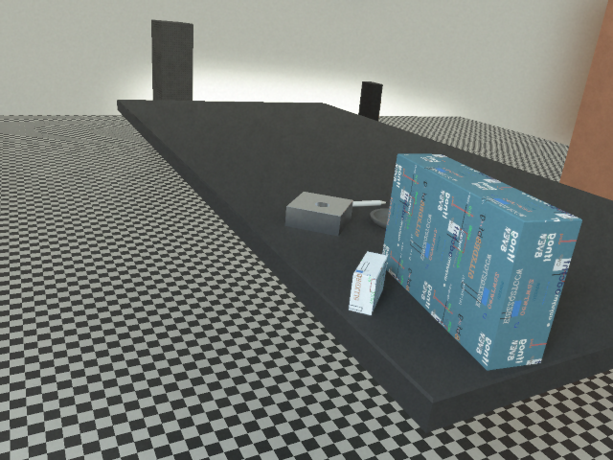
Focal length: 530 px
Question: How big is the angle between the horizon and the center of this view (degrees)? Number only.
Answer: 21

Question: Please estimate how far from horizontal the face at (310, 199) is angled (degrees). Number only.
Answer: 1

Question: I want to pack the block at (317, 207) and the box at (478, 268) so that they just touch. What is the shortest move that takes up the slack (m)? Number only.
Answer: 0.083

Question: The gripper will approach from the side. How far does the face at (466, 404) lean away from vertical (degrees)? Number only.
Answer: 0

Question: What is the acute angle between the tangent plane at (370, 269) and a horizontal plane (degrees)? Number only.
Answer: 0

